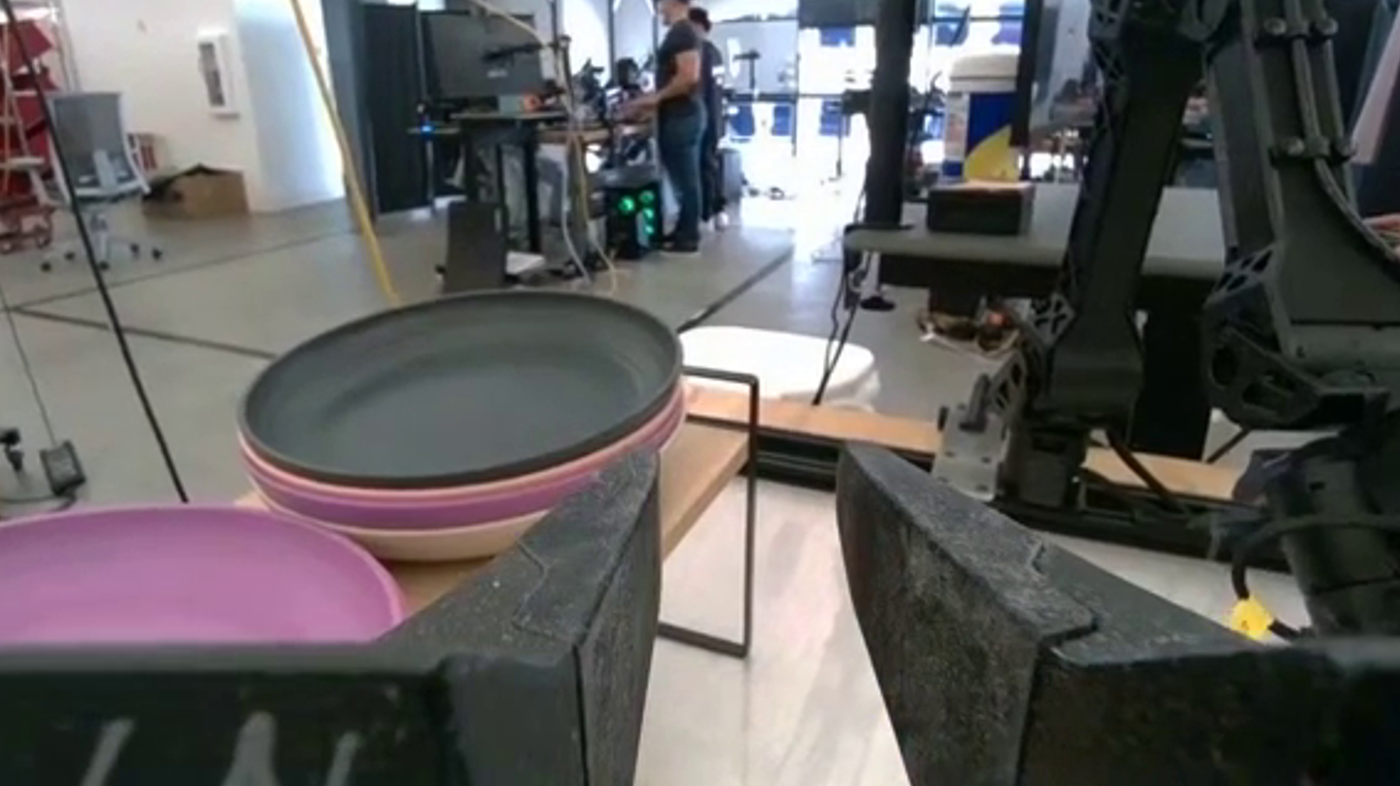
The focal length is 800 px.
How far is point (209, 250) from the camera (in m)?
4.96
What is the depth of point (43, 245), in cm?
458.0
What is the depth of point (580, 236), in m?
4.37
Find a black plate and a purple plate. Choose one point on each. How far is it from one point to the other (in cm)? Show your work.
Black plate: at (471, 389), depth ≈ 39.4 cm
Purple plate: at (174, 574), depth ≈ 27.6 cm
Gap across the image ≈ 9.4 cm
Depth gap = 39.4 − 27.6 = 11.8 cm
Total distance = √(gap across the image² + depth gap²) = √(9.4² + 11.8²) = 15.1 cm
